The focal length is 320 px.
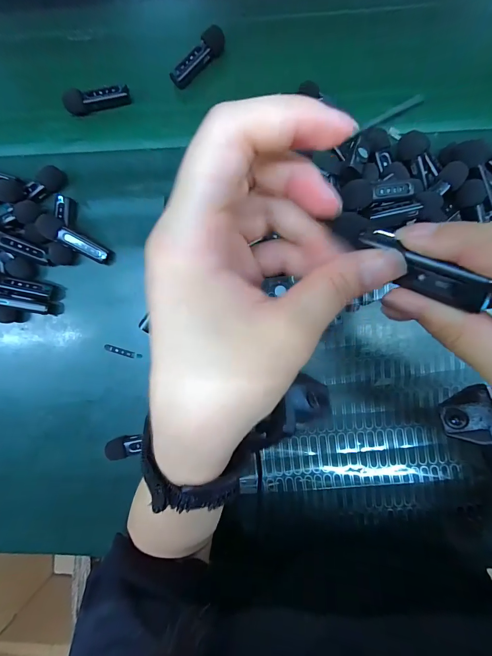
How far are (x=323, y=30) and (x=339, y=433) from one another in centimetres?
45.3

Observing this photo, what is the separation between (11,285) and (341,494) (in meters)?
0.37

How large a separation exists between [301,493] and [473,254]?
271 millimetres

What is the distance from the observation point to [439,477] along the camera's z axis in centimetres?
29.5

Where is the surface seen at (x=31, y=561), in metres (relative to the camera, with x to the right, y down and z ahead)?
(-0.493, 0.536, 0.730)

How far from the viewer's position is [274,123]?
8.7 cm

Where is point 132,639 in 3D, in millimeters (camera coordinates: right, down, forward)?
(-78, 213, 218)

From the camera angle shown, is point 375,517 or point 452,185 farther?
point 375,517

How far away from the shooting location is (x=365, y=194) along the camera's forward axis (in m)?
0.23

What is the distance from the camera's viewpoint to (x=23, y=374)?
33.3 cm

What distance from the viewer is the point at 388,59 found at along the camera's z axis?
36.8 centimetres

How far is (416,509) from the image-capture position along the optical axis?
0.964 ft

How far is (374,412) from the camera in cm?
30.2

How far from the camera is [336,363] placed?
0.944 feet

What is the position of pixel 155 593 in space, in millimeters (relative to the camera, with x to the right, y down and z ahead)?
(-67, 195, 234)

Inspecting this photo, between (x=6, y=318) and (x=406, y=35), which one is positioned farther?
(x=406, y=35)

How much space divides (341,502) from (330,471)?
28 millimetres

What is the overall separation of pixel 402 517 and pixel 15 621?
0.88 m

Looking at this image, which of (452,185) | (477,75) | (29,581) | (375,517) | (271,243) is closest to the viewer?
(271,243)

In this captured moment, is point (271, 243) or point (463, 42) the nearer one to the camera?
point (271, 243)

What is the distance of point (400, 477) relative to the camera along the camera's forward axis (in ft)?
0.97

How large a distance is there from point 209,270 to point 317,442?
10.18 inches

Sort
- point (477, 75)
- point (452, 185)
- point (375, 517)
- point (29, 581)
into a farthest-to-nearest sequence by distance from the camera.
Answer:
point (29, 581)
point (477, 75)
point (375, 517)
point (452, 185)
